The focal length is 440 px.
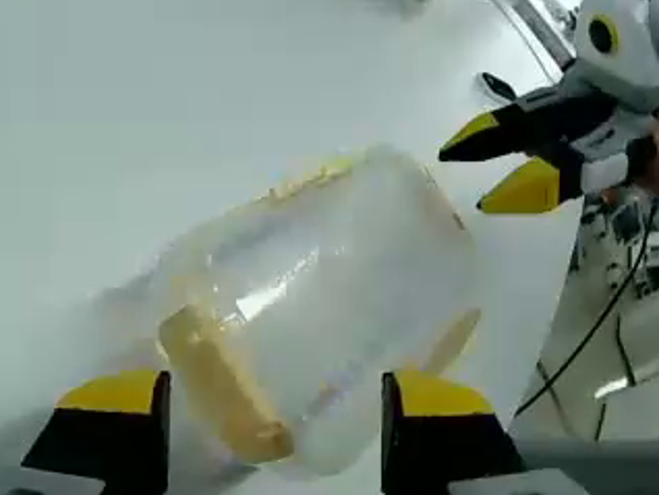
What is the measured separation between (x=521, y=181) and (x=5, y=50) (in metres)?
0.315

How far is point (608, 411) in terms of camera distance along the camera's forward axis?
2.504m

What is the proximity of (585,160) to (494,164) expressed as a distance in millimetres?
340

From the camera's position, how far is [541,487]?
0.063 meters

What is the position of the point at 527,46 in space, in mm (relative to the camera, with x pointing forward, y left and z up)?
(1232, -672, 623)

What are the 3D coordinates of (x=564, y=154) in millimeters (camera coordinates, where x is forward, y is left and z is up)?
(228, -139, 48)

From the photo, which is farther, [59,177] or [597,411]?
[597,411]

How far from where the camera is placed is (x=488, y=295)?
401 millimetres

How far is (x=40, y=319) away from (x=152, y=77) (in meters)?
0.176

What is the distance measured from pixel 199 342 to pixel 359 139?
0.880ft

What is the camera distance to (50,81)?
0.209m

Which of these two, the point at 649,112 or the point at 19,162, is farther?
the point at 649,112

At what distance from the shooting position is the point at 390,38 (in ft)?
1.712

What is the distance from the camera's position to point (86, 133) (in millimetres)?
214

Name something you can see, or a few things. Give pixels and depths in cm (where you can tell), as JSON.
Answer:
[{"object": "yellow latch", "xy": [224, 388], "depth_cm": 14.8}, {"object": "clear plastic food container", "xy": [338, 270]}]

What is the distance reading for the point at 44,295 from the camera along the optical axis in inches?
6.71

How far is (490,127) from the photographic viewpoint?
0.276 metres

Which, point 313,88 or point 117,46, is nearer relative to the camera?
point 117,46
